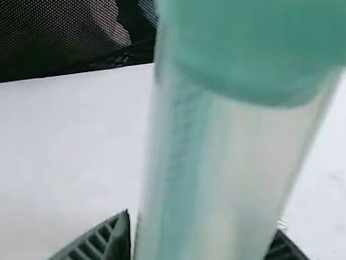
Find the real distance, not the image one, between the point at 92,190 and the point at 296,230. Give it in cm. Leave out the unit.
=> 14.2
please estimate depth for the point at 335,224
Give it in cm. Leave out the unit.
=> 28.7
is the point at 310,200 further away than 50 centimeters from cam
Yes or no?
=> No.
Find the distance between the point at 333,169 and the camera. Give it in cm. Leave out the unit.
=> 33.2
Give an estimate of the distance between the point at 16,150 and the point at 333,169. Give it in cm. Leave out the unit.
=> 25.3
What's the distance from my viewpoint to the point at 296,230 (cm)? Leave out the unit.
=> 27.8
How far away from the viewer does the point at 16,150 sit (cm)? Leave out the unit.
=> 32.8
